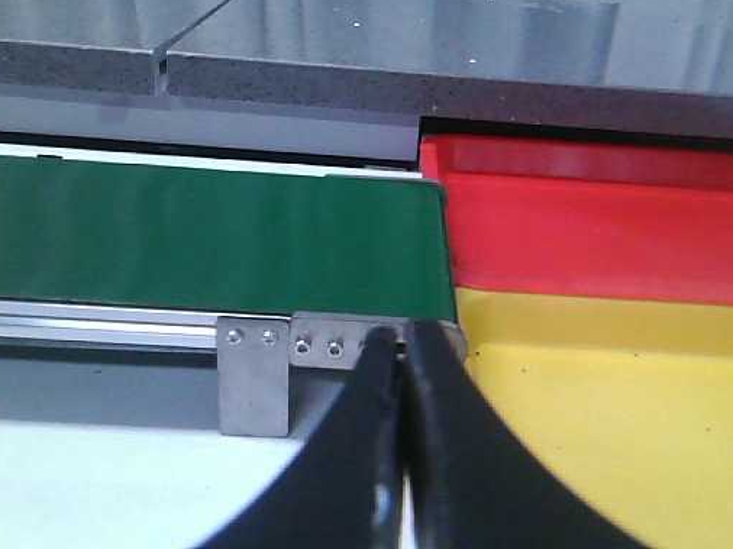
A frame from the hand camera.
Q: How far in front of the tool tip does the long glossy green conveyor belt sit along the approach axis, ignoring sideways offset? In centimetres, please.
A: 24.3 centimetres
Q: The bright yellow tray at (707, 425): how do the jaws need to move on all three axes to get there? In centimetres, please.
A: right by 15.5 centimetres, down by 17.6 centimetres and forward by 20.8 centimetres
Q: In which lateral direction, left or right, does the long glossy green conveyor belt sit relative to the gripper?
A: left
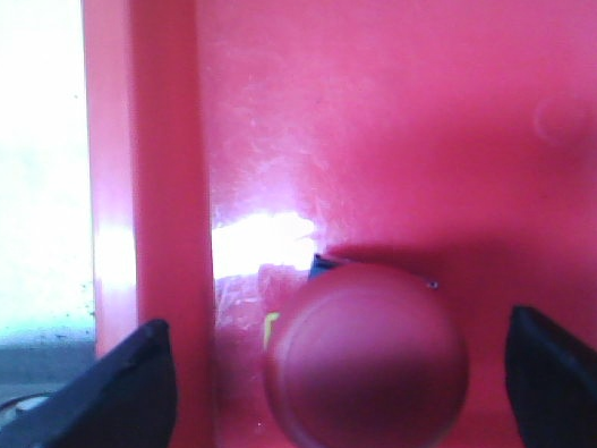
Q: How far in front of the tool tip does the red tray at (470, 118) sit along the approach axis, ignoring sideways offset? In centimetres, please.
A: 7.9 centimetres
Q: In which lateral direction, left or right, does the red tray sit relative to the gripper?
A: right
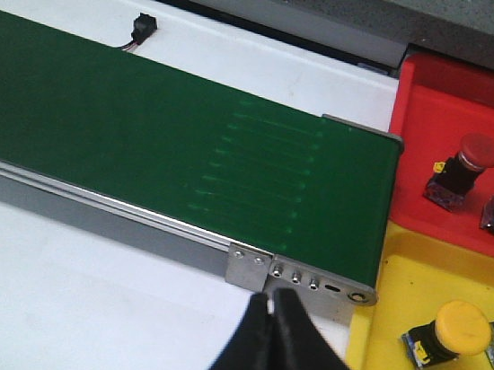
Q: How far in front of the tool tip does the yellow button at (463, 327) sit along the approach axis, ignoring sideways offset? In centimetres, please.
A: 15.3 centimetres
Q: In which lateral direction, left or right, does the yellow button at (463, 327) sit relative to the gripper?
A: right
